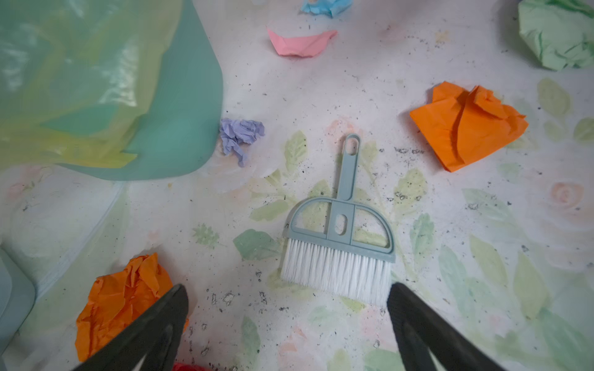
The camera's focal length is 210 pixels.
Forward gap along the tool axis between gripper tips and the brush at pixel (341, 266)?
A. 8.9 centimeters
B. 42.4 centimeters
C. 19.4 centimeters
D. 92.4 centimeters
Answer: A.
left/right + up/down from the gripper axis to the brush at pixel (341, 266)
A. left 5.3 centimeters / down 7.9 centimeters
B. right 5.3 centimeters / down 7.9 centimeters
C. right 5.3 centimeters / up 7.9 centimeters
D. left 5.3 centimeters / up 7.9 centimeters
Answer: B.
